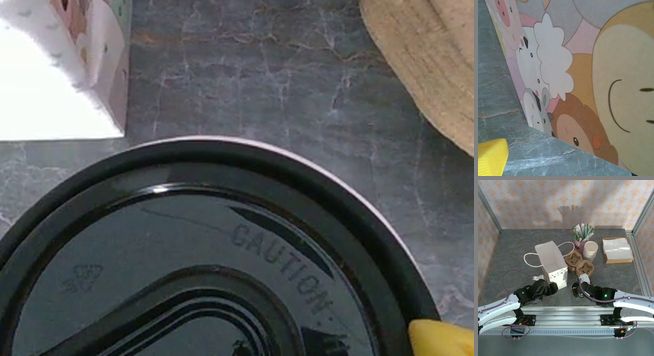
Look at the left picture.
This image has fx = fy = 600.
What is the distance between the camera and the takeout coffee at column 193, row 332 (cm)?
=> 9cm
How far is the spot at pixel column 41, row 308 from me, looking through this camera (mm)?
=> 96mm
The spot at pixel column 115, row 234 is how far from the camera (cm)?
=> 10cm
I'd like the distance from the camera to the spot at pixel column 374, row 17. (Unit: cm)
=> 20cm
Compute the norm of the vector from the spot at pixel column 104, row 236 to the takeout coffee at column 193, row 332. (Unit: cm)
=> 2cm
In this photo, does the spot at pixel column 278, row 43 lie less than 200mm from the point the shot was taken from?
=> no
